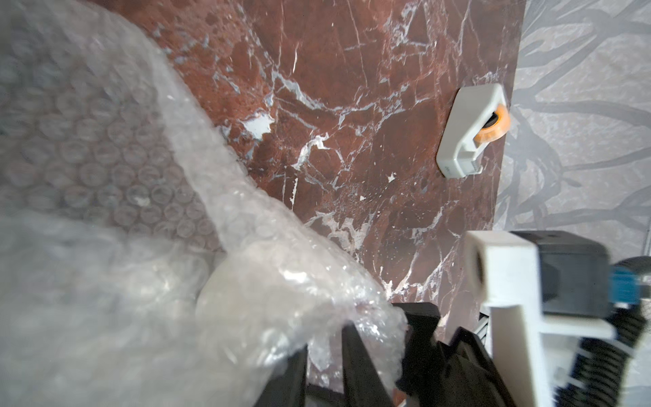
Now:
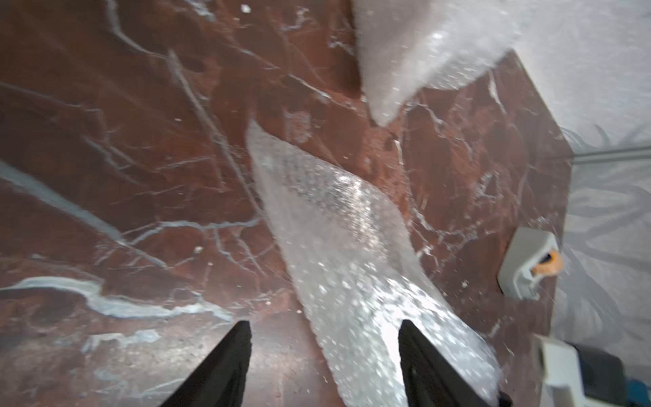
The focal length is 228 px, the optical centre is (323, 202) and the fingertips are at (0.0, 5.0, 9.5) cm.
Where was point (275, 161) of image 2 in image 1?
out of view
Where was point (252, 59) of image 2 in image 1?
out of view
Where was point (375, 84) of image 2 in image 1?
out of view
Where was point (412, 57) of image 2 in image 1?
out of view
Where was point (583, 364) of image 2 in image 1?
[543, 267]
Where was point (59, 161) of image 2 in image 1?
out of view
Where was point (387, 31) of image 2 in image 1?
out of view
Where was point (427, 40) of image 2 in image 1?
out of view
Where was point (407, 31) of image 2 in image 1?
out of view
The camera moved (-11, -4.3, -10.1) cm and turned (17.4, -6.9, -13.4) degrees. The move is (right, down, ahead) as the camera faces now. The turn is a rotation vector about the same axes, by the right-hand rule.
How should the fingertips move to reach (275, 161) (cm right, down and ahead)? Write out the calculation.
Match in image 1: out of view, so can't triangulate
Estimated depth ≈ 18.7 cm
Right of the camera ≈ -3.9 cm
Down from the camera ≈ -3.1 cm
From the fingertips = (right, down, depth) - fingertips = (-3.9, -3.1, 18.7) - (0.0, 5.0, 9.5) = (-3.9, -8.1, 9.2) cm
Would closing now pinch that exact spot? no
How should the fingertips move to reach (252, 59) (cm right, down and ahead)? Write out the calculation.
Match in image 1: out of view, so can't triangulate
Estimated depth ≈ 17.6 cm
Right of the camera ≈ -5.5 cm
Down from the camera ≈ -10.3 cm
From the fingertips = (right, down, depth) - fingertips = (-5.5, -10.3, 17.6) - (0.0, 5.0, 9.5) = (-5.5, -15.3, 8.1) cm
Would closing now pinch that exact spot? no
